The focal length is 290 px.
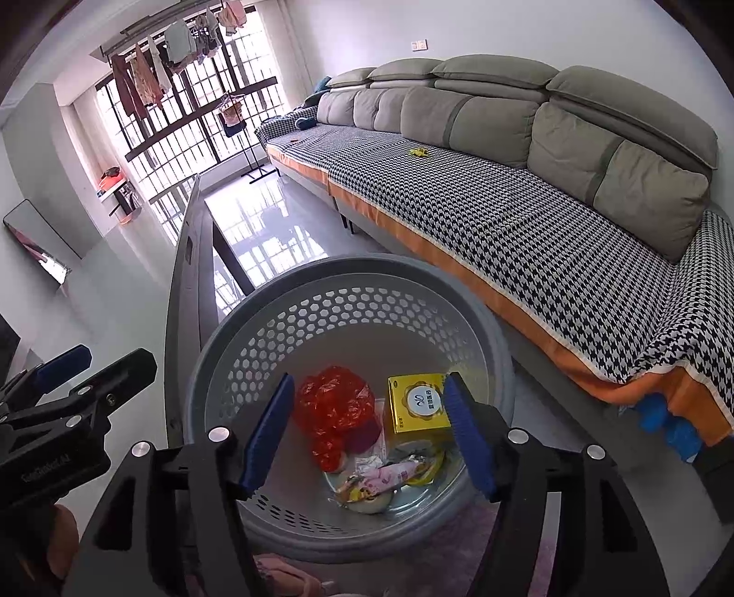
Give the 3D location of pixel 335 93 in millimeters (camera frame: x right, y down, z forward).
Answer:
(-298, -1915, 2134)

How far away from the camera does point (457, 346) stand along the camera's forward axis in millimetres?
240

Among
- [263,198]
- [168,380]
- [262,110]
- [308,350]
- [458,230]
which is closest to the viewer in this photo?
[168,380]

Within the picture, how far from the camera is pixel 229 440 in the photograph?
6.8cm

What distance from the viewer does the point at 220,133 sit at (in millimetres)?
2900

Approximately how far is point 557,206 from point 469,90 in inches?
32.63

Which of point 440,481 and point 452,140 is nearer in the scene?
point 440,481

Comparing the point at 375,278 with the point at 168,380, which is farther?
the point at 375,278

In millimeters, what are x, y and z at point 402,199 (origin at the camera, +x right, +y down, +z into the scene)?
(111, -311, 854)

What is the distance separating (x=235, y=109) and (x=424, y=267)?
10.749 feet

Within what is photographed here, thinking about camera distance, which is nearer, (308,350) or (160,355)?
(160,355)

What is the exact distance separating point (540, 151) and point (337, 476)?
1.160 m

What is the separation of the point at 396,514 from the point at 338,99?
8.543 ft

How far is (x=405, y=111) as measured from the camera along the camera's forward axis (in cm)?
128.5

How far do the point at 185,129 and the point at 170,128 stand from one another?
0.212m

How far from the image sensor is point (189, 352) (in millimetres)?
261

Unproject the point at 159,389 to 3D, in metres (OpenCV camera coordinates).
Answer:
(-0.183, 0.077, 0.191)

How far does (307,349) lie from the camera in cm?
32.2

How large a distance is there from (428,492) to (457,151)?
4.201 ft

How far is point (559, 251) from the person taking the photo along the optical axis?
56.9cm

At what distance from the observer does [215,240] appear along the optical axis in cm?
96.3

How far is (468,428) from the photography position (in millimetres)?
81

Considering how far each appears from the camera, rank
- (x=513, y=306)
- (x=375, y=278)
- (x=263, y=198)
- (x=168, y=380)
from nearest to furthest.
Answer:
(x=168, y=380), (x=375, y=278), (x=513, y=306), (x=263, y=198)
